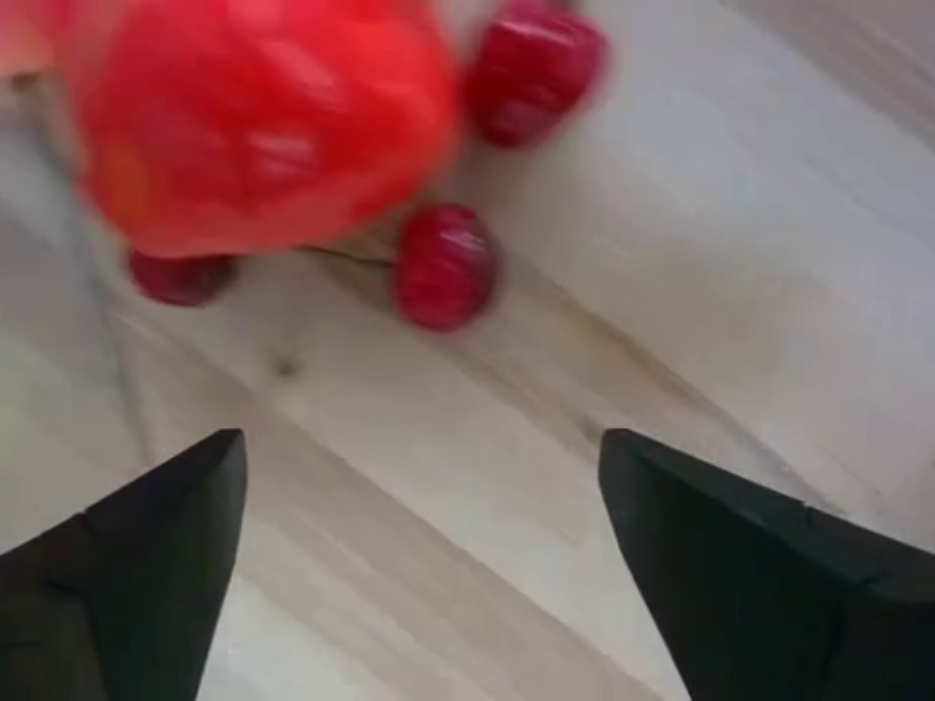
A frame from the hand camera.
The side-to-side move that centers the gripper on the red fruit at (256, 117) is 0.025m to the left.
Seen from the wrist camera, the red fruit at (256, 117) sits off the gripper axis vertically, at 0.055m up.
